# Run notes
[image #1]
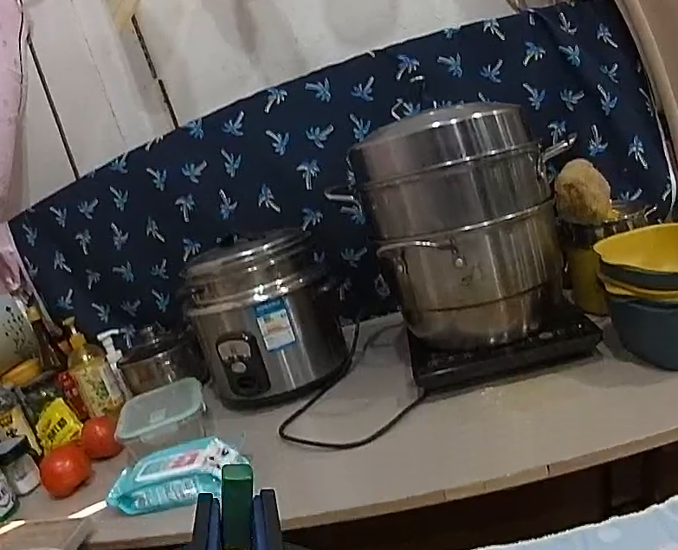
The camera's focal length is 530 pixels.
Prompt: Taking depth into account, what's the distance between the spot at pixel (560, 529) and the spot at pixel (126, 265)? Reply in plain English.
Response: roughly 1010 mm

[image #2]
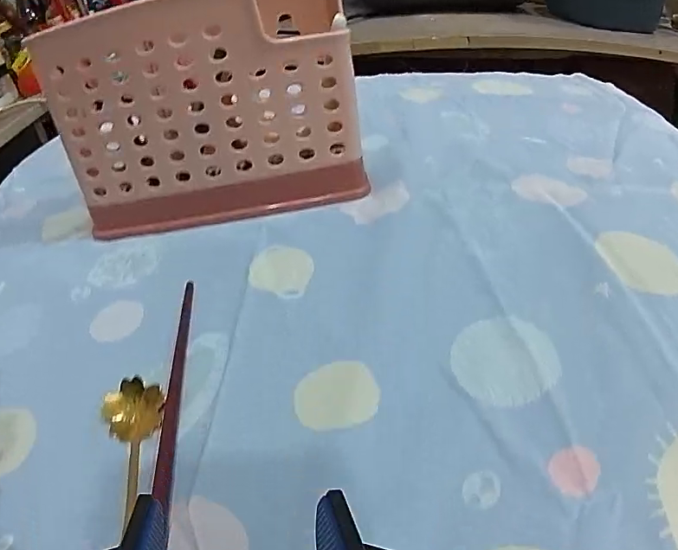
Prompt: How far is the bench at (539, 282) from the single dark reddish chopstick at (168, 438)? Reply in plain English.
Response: About 182 mm.

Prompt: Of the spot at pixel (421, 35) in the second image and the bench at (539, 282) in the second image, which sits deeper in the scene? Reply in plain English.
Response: The spot at pixel (421, 35) in the second image sits farther back.

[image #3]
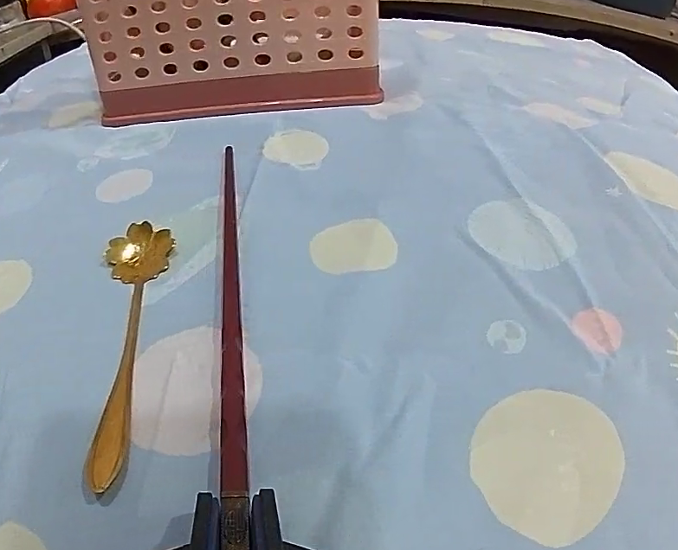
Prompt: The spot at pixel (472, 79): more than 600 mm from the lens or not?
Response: No.

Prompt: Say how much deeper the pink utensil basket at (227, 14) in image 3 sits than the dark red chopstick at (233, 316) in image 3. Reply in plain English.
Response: Just about 118 mm.

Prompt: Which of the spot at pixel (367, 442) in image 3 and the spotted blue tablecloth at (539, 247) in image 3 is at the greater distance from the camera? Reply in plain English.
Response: The spotted blue tablecloth at (539, 247) in image 3 is the more distant one.

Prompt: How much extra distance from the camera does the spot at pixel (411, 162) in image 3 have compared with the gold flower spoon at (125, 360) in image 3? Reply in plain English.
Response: 97 mm more distance.

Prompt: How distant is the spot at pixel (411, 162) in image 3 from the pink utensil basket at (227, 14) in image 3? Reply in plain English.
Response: Best guess: 143 mm.

